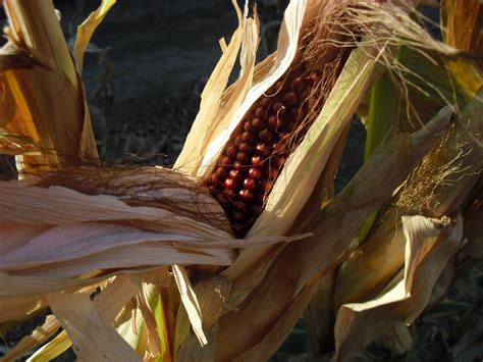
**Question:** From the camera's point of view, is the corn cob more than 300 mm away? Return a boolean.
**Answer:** True

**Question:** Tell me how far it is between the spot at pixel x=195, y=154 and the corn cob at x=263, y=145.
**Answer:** Estimated: 60 mm.

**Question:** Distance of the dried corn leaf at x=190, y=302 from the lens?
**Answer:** It's roughly 710 mm from the lens.

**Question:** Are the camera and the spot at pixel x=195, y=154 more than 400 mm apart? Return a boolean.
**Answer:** True

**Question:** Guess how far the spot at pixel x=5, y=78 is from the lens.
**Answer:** Close to 712 mm.

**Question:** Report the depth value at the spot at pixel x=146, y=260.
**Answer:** Roughly 695 mm from the viewpoint.

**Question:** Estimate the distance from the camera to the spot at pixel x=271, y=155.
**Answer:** I'd say 729 mm.

